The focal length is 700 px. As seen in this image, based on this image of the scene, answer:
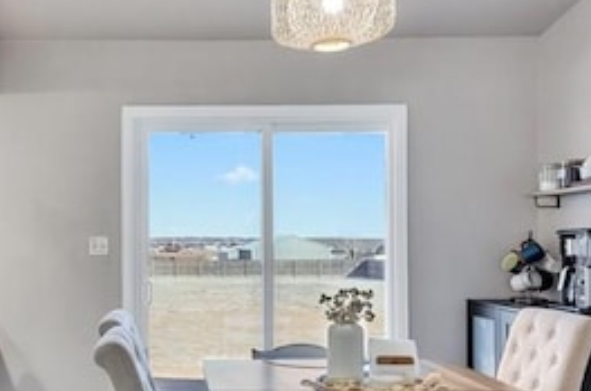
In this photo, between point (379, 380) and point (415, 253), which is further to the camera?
point (415, 253)

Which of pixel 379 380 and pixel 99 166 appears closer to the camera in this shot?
pixel 379 380

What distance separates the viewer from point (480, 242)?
4.26m

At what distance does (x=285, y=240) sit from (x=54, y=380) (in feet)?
5.11

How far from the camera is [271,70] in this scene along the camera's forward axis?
4118mm

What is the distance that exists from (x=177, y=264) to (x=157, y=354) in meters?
0.55

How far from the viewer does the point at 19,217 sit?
148 inches

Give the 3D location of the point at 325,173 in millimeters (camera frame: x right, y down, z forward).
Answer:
(147, -120, 4182)

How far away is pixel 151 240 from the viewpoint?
156 inches

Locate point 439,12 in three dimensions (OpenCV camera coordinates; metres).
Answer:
(0.72, -0.96, 4.04)

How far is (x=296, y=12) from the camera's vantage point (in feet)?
8.16

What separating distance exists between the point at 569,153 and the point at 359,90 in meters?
1.13

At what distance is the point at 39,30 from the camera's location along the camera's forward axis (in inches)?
148

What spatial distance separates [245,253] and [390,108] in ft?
3.84

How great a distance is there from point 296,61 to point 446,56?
2.80 ft

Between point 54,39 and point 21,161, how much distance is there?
2.38 ft

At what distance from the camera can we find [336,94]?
4173mm

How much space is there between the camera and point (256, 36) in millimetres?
4050

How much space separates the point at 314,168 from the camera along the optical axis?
417cm

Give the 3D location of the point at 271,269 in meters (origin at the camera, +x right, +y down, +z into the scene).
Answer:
(-0.15, 0.43, 4.10)

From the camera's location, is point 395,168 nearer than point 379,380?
No
